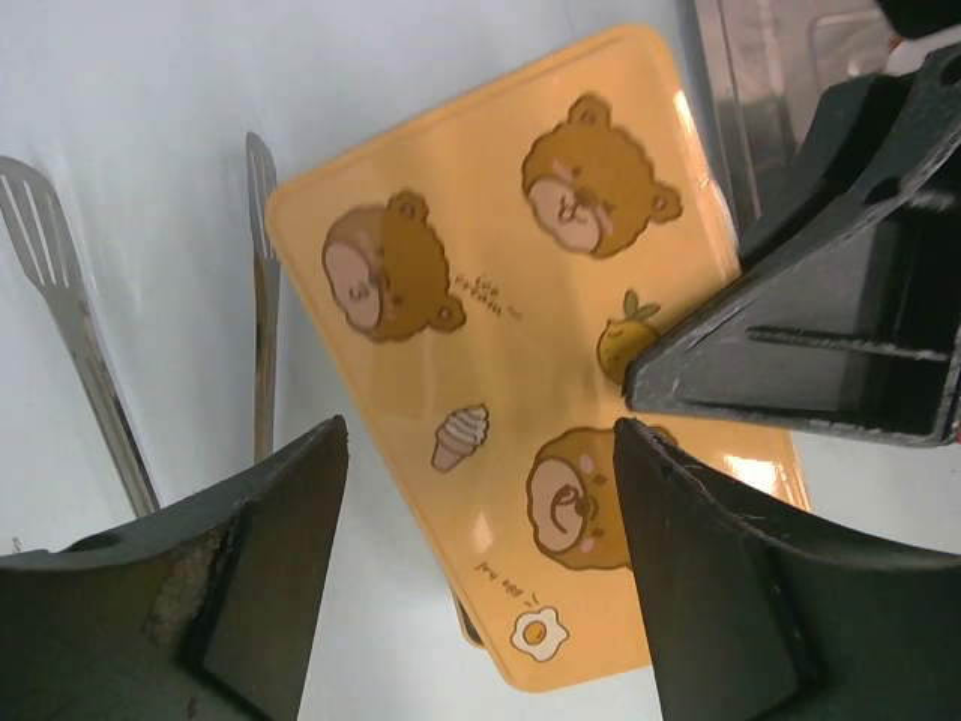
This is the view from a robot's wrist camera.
Measured only along the gripper's pointing direction, how far away from the fingertips is the metal spatula at [35, 218]? Tell me briefly.
Answer: Something like 14.1 cm.
I need to center on the metal spatula at [35, 218]. Shift left or right? Tell me briefly.
Answer: I'd say left.
